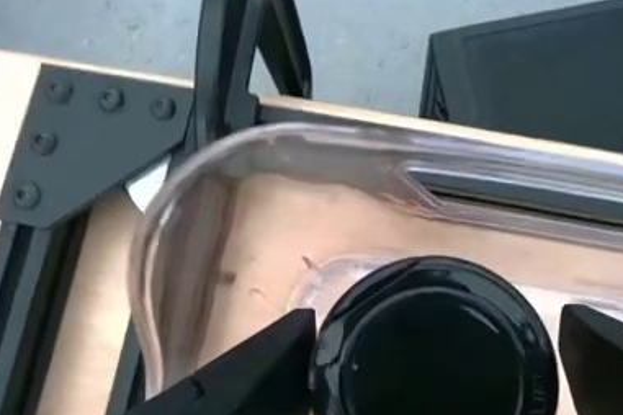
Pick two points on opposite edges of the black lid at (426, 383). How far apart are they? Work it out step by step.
Physical size: about 4.3 cm
Endpoints: (309, 383), (558, 383)
Apparent size = 558 - 309 = 249 px
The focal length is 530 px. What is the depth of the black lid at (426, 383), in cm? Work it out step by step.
Depth = focal length * physical size / apparent size = 530 * 4.3 / 249 = 9.2 cm
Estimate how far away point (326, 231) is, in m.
0.202
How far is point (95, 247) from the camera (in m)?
0.198
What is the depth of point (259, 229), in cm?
20.3
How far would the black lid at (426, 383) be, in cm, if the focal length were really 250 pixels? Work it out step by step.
Depth = focal length * physical size / apparent size = 250 * 4.3 / 249 = 4.3 cm
